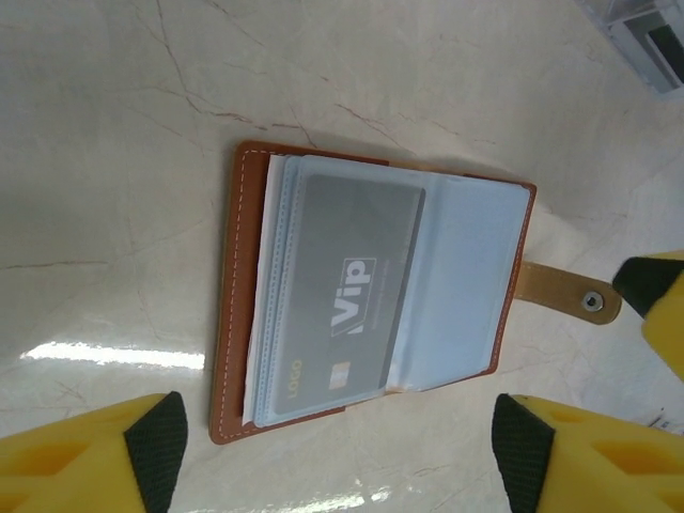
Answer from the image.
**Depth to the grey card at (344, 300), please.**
15.2 cm.

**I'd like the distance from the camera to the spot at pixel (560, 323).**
28.0 cm.

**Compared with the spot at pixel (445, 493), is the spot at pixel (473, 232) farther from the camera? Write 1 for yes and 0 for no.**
0

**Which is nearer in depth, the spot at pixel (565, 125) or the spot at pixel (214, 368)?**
The spot at pixel (214, 368).

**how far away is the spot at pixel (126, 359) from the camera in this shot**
12.5 cm.

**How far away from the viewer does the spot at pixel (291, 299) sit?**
13.9 cm.

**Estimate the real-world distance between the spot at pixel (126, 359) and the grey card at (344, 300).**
7.3 cm.

